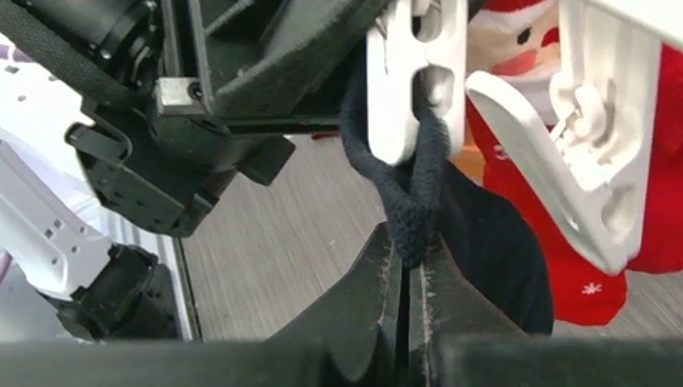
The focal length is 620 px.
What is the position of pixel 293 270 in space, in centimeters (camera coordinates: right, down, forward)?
(-5.1, 8.6, 71.4)

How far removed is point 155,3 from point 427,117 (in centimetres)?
16.6

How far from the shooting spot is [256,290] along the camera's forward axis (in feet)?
2.344

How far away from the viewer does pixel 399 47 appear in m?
0.130

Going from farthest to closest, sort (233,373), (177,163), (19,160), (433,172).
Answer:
(19,160)
(177,163)
(433,172)
(233,373)

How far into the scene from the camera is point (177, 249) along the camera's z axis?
810mm

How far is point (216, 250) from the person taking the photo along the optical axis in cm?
78.3

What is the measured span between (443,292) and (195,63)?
12.3 centimetres

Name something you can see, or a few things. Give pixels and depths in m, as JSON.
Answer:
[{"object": "black sock", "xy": [419, 190], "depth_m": 0.124}]

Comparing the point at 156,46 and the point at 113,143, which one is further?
the point at 113,143

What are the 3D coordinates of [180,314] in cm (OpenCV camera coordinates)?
(-17.7, 13.6, 72.9)

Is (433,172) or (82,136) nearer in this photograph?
(433,172)

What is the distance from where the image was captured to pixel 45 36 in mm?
265

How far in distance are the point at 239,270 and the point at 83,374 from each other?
0.722 m

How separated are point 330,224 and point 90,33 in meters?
0.503

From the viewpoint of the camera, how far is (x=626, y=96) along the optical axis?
9.6cm

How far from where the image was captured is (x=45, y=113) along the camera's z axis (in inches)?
13.19

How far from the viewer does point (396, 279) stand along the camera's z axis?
106mm
